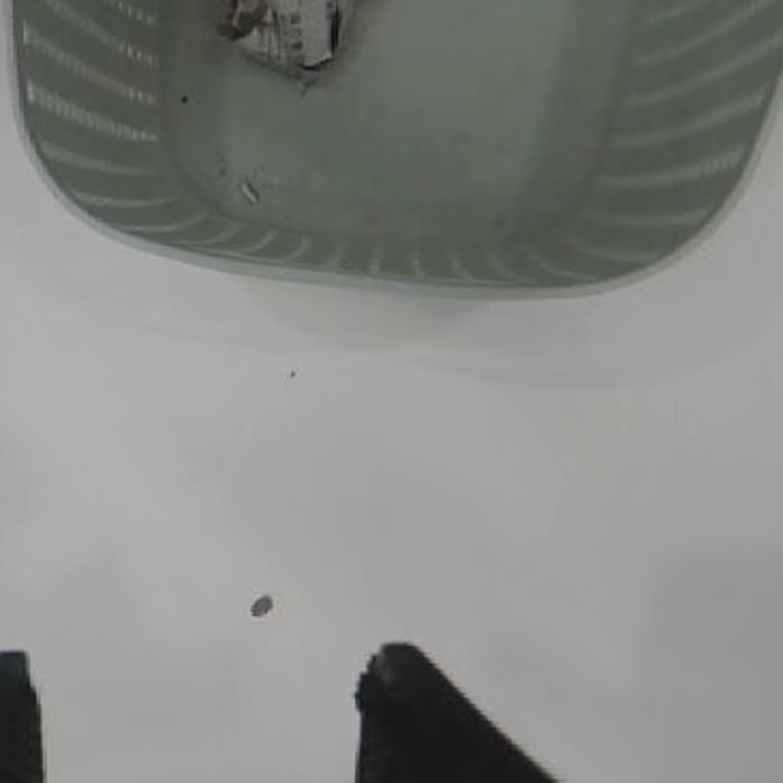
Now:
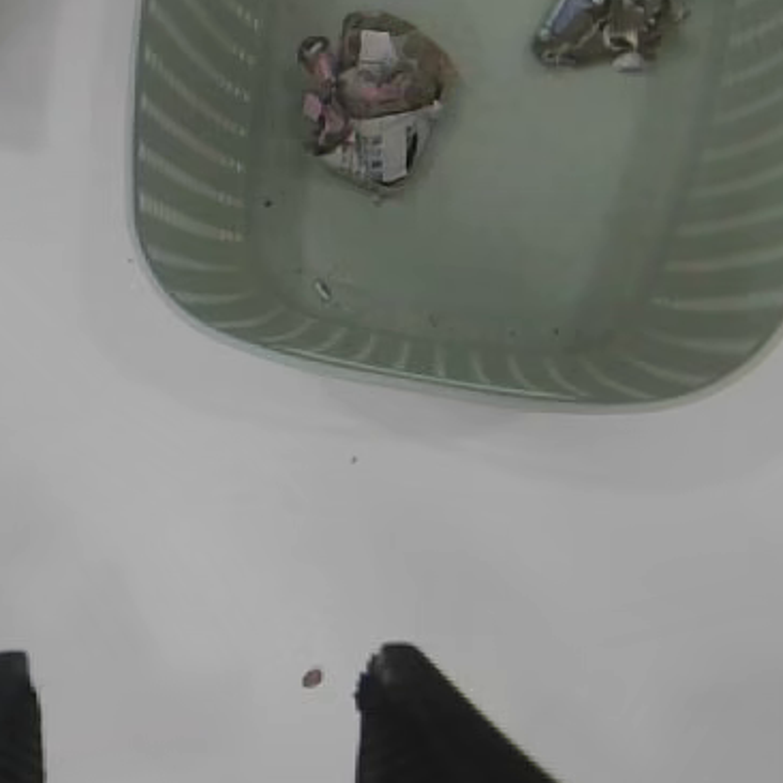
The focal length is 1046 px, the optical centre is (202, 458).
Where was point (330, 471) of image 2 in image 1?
[268, 387]
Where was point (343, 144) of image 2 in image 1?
[259, 25]
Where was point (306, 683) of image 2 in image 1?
[256, 610]
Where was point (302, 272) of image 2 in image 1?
[226, 173]
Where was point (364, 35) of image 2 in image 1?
out of view
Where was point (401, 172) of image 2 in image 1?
[325, 54]
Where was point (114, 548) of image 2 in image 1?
[45, 483]
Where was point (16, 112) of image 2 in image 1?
out of view
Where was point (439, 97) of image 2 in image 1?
out of view
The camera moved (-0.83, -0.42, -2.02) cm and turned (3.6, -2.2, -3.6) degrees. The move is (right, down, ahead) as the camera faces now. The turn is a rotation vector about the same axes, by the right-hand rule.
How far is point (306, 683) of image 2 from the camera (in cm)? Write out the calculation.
In image 1: (256, 610)
Lens distortion: small
Without the rotation = (256, 610) rotated by (-3.6, 2.2, 3.6) degrees = (285, 683)
Parallax in x = 285 - 306 = -21 px
Pixels from centre = 285 - 202 = 83 px
Depth = (focal length * move right - pixels from centre * move ahead) / parallax = (1046 * (-0.83) - 83 * (-2.02)) / (-21) = (-868.18 - (-167.66)) / (-21) = -700.52 / (-21) = 33.4 cm
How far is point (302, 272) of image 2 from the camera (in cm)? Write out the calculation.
In image 1: (226, 173)
Lens distortion: small
Without the rotation = (226, 173) rotated by (-3.6, 2.2, 3.6) degrees = (281, 245)
Parallax in y = 245 - 272 = -27 px
Pixels from centre = 245 - 458 = -213 px
Depth = (focal length * move down - pixels from centre * move ahead) / parallax = (1046 * (-0.42) - (-213) * (-2.02)) / (-27) = (-439.32 - 430.26) / (-27) = -869.58 / (-27) = 32.2 cm
